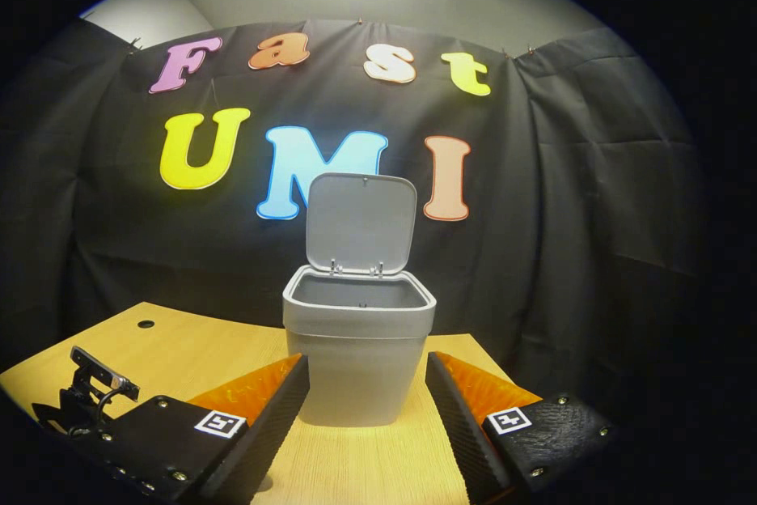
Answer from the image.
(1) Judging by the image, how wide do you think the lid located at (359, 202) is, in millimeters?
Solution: It measures about 197mm.
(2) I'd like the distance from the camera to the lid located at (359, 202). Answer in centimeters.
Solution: It's roughly 45.5cm from the lens.
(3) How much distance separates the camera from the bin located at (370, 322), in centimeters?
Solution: It's 28.5cm away.
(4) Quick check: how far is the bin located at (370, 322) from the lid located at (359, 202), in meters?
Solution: Somewhere around 0.254m.
